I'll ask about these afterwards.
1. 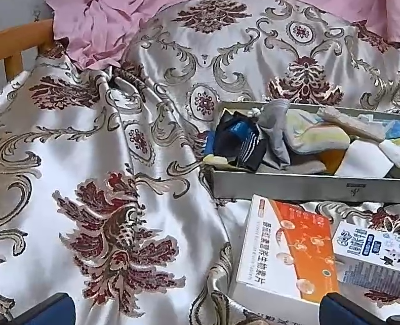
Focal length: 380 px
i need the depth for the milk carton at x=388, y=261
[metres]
~0.294 metres.
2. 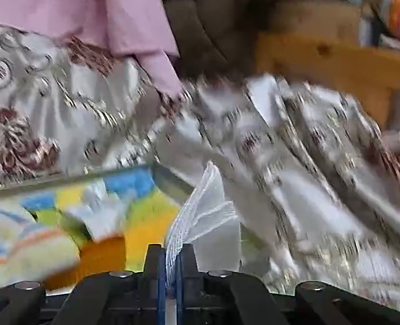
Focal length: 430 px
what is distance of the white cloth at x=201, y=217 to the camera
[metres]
~0.162 metres.
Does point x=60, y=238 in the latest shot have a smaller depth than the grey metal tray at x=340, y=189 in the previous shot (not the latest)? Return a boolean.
True
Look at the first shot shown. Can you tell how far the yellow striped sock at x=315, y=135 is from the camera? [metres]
~0.448 metres.
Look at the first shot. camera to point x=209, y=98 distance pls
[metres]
~0.623 metres.
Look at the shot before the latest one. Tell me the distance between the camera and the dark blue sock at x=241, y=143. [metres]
~0.447 metres.
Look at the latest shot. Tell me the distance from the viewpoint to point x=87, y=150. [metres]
~0.601 metres.
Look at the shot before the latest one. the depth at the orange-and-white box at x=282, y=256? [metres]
~0.263 metres.
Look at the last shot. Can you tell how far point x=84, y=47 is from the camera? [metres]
~0.726 metres.
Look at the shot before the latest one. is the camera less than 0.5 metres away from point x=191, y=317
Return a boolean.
True
